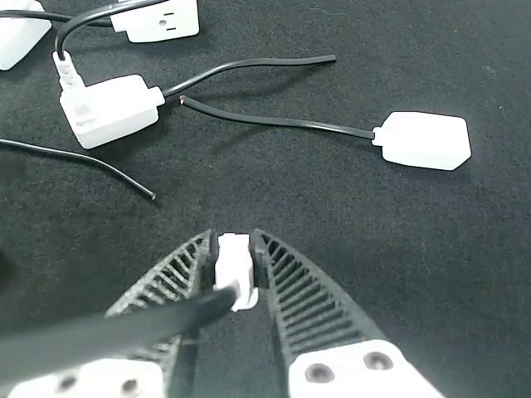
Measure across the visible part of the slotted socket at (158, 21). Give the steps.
Physical size ≈ 5.6 cm
Edges: (115, 29), (197, 15)
Size in pixels = √((197 - 115)² + (29 - 15)²) = 83 px
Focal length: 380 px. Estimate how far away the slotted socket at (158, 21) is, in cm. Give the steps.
Depth = focal length × physical size / size in pixels = 380 × 5.6 / 83 = 25.6 cm
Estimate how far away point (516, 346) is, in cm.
19.8
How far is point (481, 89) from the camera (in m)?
0.267
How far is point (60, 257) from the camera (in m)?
0.201
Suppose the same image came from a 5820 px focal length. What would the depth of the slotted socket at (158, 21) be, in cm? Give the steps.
Depth = focal length × physical size / size in pixels = 5820 × 5.6 / 83 = 392.7 cm
